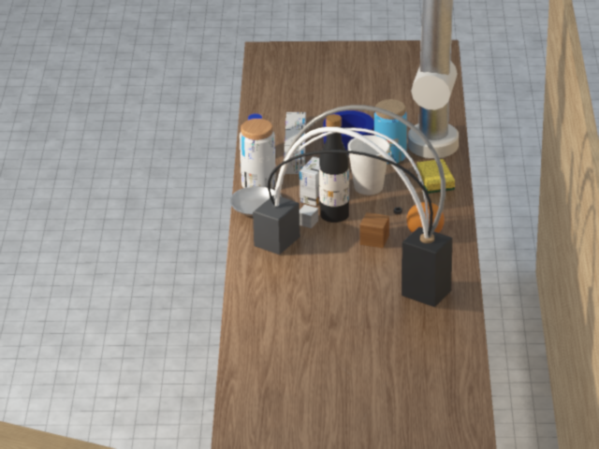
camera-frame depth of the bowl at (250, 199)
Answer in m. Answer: 4.45 m
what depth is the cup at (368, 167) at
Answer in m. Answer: 4.41 m
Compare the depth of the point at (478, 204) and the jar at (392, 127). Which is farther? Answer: The point at (478, 204)
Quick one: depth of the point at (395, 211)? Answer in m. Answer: 4.39 m
